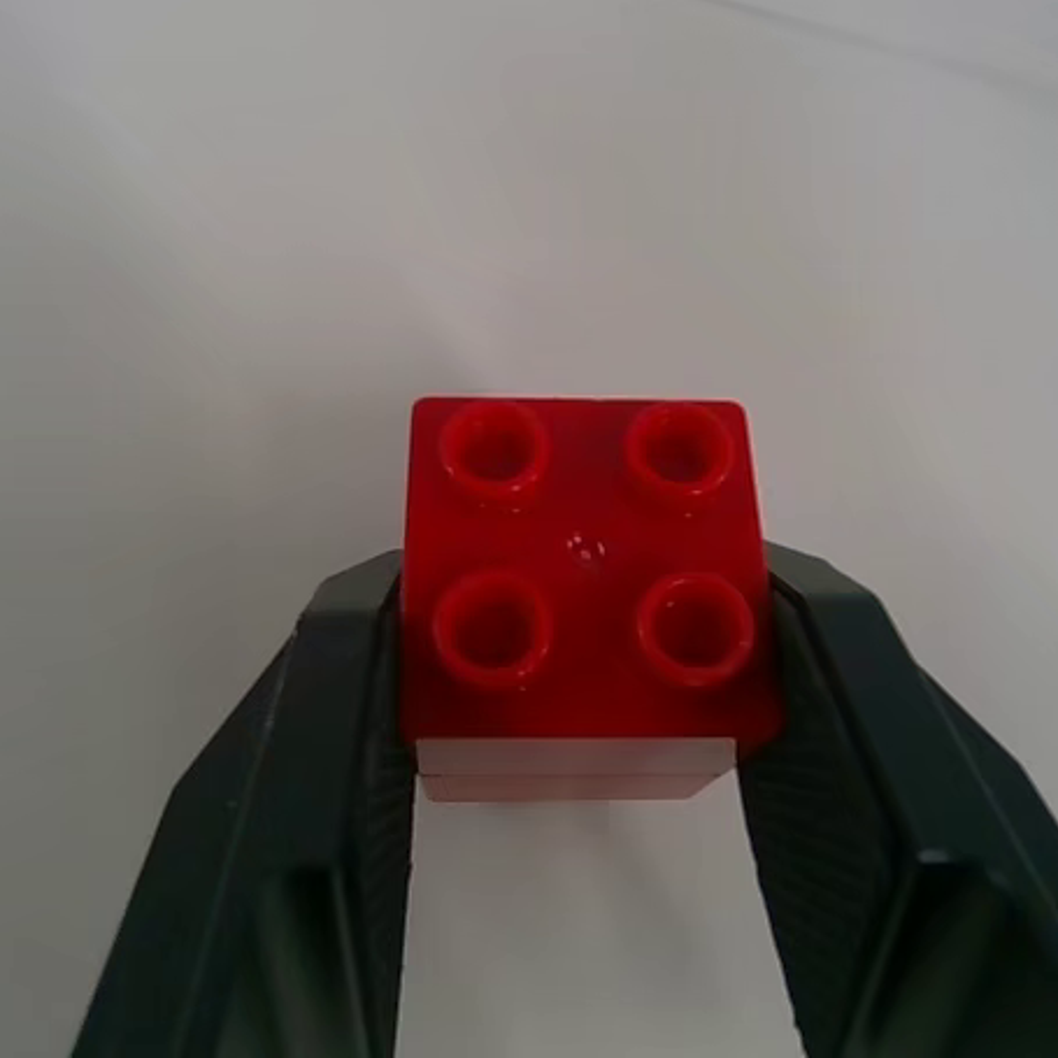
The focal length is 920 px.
**Question:** Not the length, the width: how wide is the small red studded plastic brick (centimetres)?
**Answer:** I'd say 3.1 centimetres.

**Question:** Report the depth value at the small red studded plastic brick. Use centimetres.
**Answer:** 7.8 centimetres or so.

